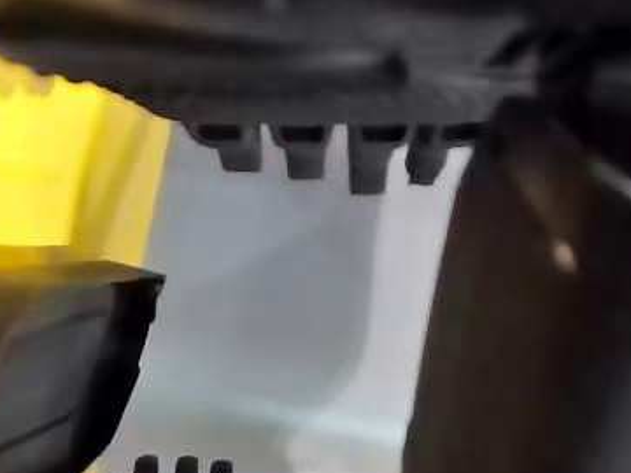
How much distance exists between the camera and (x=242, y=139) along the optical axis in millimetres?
109

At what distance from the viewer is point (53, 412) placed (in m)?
0.281

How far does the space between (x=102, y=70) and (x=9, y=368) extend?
0.213 meters

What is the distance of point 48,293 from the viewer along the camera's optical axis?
0.216 meters

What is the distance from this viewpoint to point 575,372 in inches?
1.66

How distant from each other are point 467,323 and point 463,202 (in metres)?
0.013

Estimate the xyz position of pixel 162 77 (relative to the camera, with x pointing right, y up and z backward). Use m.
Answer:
(-0.019, 0.019, -0.065)

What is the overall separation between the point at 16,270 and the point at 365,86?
0.667 feet

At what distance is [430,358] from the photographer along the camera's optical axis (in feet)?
0.198

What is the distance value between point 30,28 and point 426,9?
42 mm

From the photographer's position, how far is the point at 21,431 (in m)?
0.256

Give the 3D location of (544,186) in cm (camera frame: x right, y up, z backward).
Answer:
(2.0, 0.4, -4.5)

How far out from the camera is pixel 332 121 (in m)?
0.080

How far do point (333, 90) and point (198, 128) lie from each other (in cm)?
4.4

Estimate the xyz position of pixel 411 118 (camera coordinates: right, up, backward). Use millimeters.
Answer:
(14, 17, -74)

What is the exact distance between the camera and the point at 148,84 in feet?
0.221

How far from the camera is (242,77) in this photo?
0.207 ft
